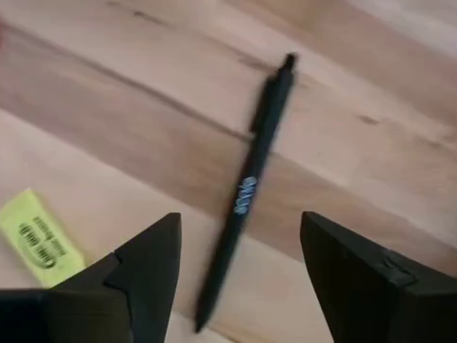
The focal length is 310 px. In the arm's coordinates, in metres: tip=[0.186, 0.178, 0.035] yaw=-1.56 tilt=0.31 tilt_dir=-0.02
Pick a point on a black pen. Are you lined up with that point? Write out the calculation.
Black pen: at (245, 191)
Spot straight below the gripper: (236, 205)
Gap right in the picture ~ 0.004 m
Gap up in the picture ~ 0.007 m
Picture right, in the arm's axes = (cos(yaw), sin(yaw)) = (cos(-1.56), sin(-1.56)) = (0.011, -1.000)
Picture up, in the arm's axes = (-sin(yaw), cos(yaw)) = (1.000, 0.011)
Move = gap right * picture right + gap up * picture up = 0.004 * (0.011, -1.000) + 0.007 * (1.000, 0.011) = (0.007, -0.004) m
New position = tip + move = (0.186, 0.178) + (0.007, -0.004) = (0.193, 0.174) m
Length of the move = sqrt(0.007**2 + (-0.004)**2) = 0.008 m
Lined up (within 0.02 m)? 0.008 < 0.02, so yes
